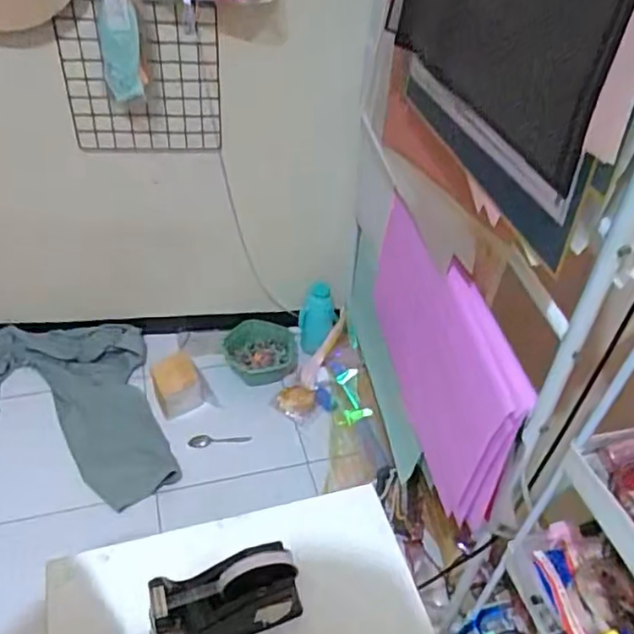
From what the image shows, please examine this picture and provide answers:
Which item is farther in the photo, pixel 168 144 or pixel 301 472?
pixel 301 472

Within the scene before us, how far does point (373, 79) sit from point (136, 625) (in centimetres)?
126.2

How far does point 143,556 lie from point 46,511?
2.957ft

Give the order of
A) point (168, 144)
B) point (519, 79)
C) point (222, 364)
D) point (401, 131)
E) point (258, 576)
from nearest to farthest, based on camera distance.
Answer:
point (258, 576) → point (519, 79) → point (401, 131) → point (168, 144) → point (222, 364)

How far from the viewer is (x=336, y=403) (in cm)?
174.6

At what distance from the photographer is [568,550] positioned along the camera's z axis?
3.002 ft

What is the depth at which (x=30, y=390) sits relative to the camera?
5.479ft

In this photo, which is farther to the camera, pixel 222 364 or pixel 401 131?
pixel 222 364

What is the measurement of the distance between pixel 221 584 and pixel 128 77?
1077 millimetres

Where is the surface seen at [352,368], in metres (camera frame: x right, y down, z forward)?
(0.102, 0.148, 1.747)

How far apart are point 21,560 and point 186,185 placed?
38.51 inches

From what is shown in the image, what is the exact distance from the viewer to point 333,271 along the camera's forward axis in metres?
1.825

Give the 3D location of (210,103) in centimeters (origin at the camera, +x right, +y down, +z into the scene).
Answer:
(-25.1, -50.1, 144.4)

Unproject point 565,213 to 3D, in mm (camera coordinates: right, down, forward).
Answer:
(242, -101, 600)

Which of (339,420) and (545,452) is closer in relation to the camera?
(545,452)

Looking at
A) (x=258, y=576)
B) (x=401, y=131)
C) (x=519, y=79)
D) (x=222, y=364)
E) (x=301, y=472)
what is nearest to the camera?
(x=258, y=576)

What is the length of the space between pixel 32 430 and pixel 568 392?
1322mm

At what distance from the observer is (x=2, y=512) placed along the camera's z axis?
1455 mm

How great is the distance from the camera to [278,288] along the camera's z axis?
72.53 inches

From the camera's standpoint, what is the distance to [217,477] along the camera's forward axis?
1.576 m

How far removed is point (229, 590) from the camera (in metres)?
0.623

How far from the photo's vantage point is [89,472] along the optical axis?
155.3cm

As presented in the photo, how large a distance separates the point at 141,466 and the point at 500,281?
105.4 cm
